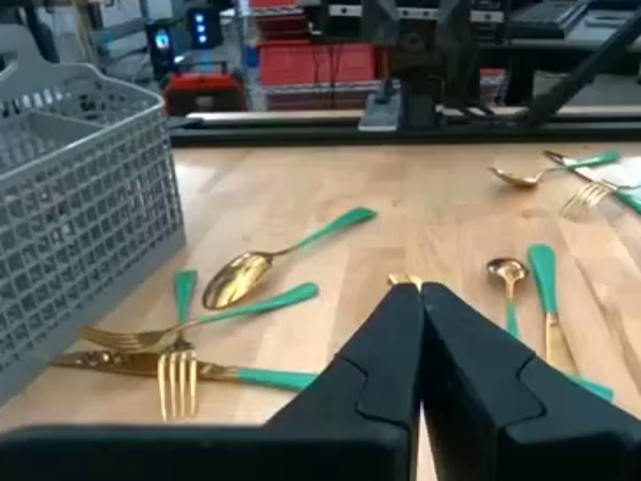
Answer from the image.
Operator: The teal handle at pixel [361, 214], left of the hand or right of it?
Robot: left
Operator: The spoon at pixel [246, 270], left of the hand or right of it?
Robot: left
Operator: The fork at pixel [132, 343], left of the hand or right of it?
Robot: left
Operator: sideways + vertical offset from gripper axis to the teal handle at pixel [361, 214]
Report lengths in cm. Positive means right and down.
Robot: [-2.2, 13.3]
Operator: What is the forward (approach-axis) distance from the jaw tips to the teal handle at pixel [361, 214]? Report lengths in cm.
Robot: 41.9
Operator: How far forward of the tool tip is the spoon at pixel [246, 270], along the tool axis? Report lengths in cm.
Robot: 31.8
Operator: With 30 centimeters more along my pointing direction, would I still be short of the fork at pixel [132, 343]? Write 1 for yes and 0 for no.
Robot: 0
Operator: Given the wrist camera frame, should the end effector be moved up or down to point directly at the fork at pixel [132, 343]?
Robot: down
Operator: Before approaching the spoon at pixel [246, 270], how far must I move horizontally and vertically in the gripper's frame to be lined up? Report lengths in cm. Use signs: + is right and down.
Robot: [-11.3, 14.4]
